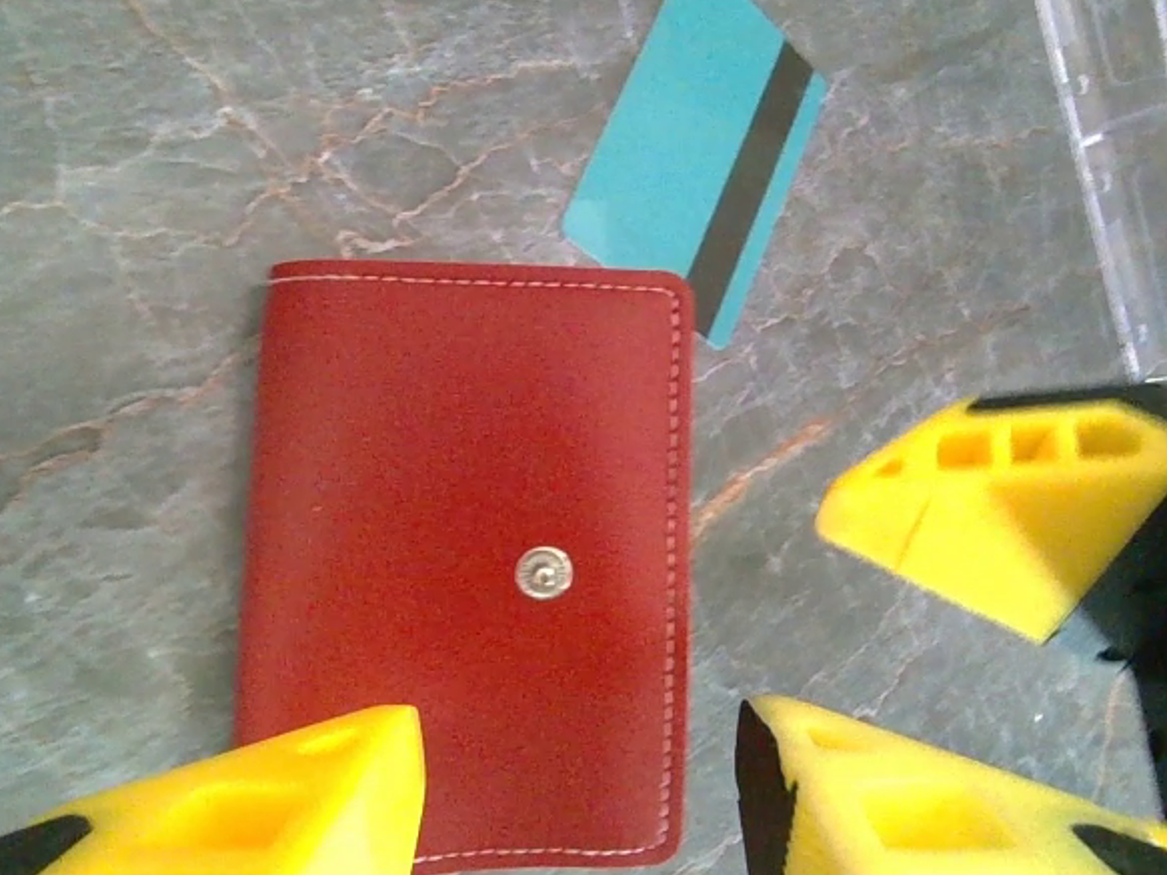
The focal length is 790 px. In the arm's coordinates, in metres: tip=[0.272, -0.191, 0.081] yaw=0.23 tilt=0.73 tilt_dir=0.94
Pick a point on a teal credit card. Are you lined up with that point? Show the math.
Teal credit card: at (691, 167)
Going straight down, the gripper lands at: (430, 658)
Error right in the image: about 0.078 m
Error up in the image: about 0.102 m
Image right, in the arm's axes = (cos(yaw), sin(yaw)) = (cos(0.23), sin(0.23)) = (0.974, 0.228)
Image up, in the arm's axes = (-sin(yaw), cos(yaw)) = (-0.228, 0.974)
Move = error right * image right + error up * image up = 0.078 * (0.974, 0.228) + 0.102 * (-0.228, 0.974) = (0.053, 0.117) m
Target = tip + move = (0.272, -0.191) + (0.053, 0.117) = (0.325, -0.074) m
Length of the move = sqrt(0.053^2 + 0.117^2) = 0.128 m
Lined up (within 0.02 m)? 0.128 >= 0.02, so no
